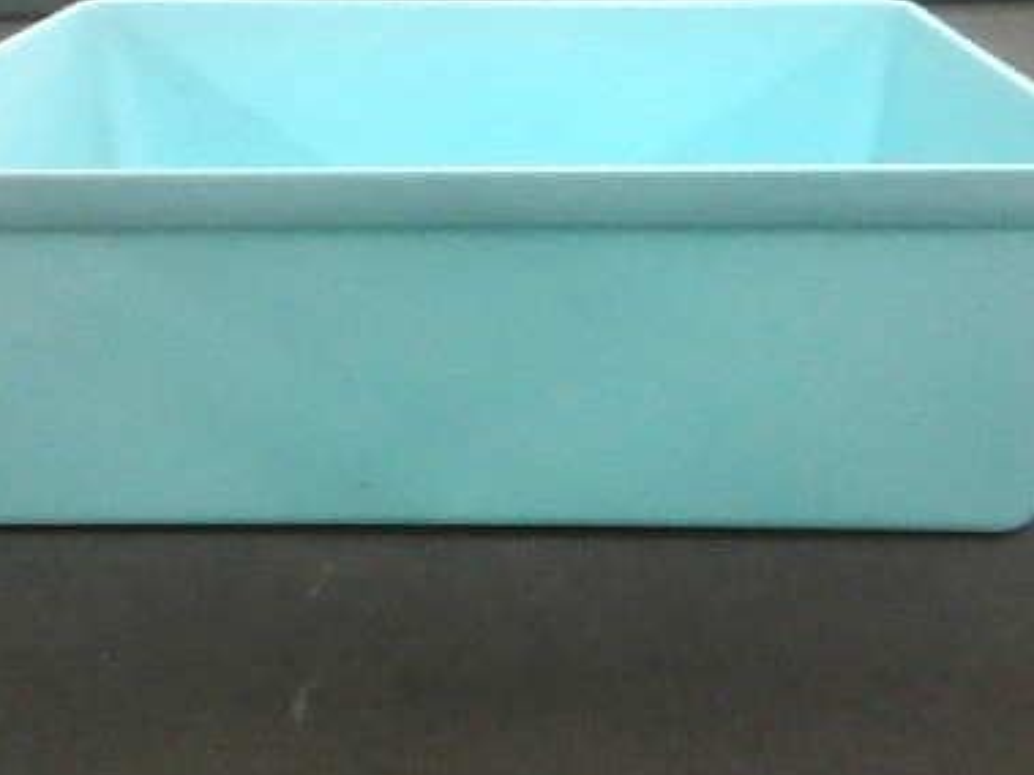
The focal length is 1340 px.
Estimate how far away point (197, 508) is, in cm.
35.0
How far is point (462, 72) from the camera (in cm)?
53.0
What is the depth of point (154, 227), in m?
0.31
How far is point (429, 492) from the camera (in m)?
0.35
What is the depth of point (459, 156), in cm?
54.1
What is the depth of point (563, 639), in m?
0.32
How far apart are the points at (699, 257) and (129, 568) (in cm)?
16.4
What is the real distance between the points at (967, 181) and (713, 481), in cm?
9.6
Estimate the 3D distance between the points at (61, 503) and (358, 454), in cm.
8.0
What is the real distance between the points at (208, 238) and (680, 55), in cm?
26.6
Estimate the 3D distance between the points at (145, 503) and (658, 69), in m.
0.28
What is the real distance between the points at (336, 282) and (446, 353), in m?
0.03
